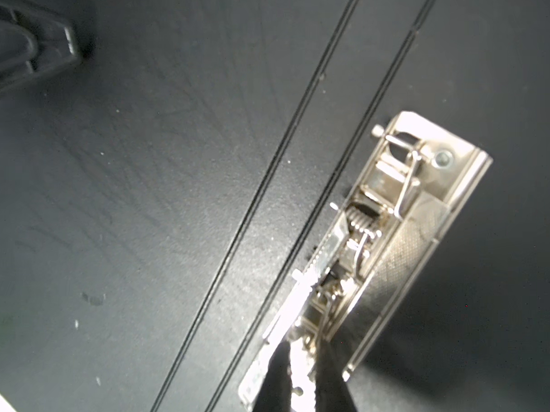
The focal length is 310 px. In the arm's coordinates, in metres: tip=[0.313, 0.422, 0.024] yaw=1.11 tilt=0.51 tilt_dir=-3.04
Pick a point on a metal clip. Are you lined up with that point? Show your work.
Metal clip: at (423, 171)
Where the gripper would land: (307, 343)
Error right in the picture ≈ 0.036 m
Error up in the picture ≈ 0.054 m
Picture right, in the arm's axes = (cos(yaw), sin(yaw)) = (cos(1.11), sin(1.11)) = (0.445, 0.896)
Picture up, in the arm's axes = (-sin(yaw), cos(yaw)) = (-0.896, 0.445)
Move = error right × picture right + error up × picture up = 0.036 × (0.445, 0.896) + 0.054 × (-0.896, 0.445) = (-0.032, 0.056) m
New position = tip + move = (0.313, 0.422) + (-0.032, 0.056) = (0.281, 0.478) m
Length of the move = √((-0.032)² + 0.056²) = 0.064 m
Lined up (within 0.02 m)? 0.064 ≥ 0.02, so no
